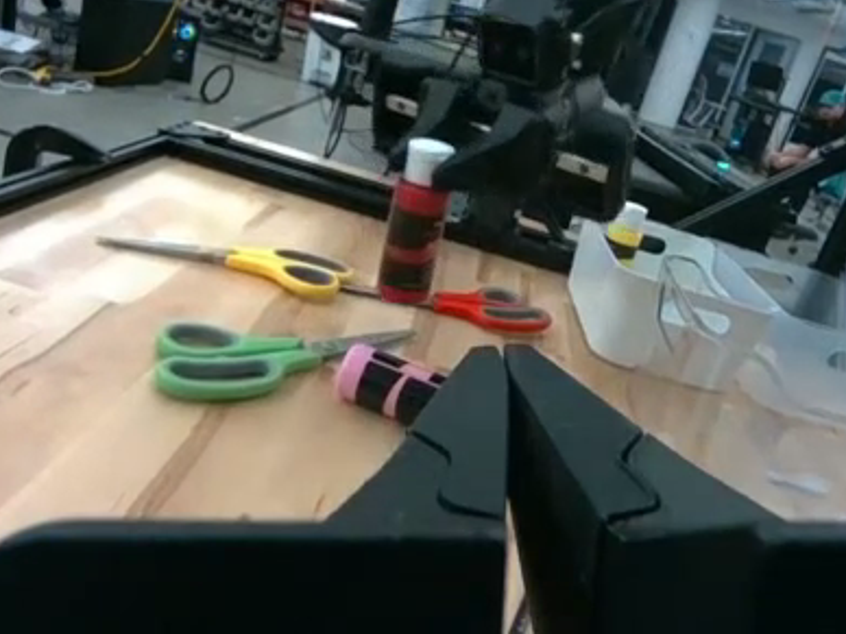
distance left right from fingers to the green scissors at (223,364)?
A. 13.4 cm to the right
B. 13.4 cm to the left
B. 13.4 cm to the left
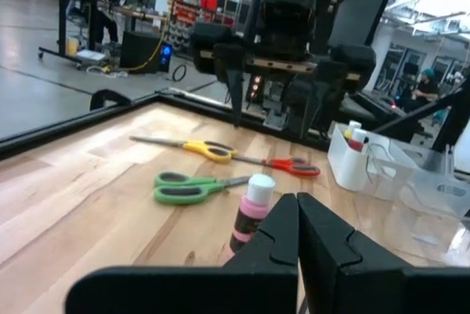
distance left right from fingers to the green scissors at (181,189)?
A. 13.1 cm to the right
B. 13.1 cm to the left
B. 13.1 cm to the left
